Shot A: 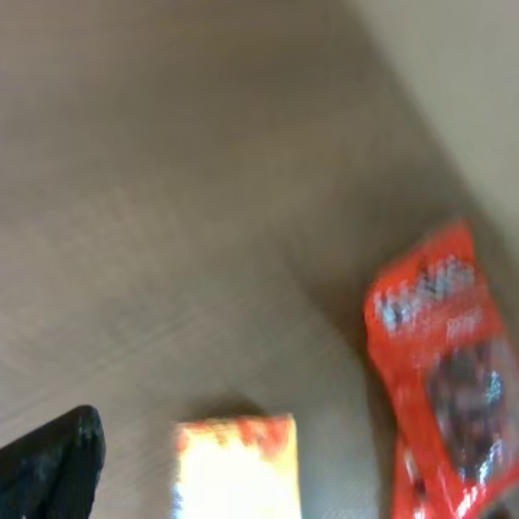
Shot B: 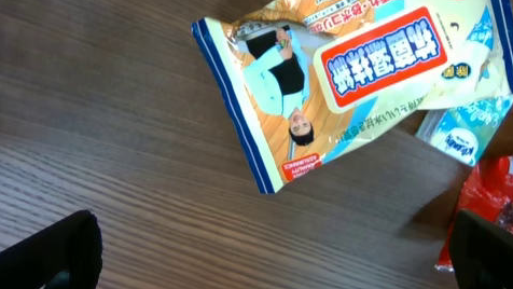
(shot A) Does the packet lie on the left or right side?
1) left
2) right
2
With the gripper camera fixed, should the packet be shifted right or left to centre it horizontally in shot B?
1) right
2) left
2
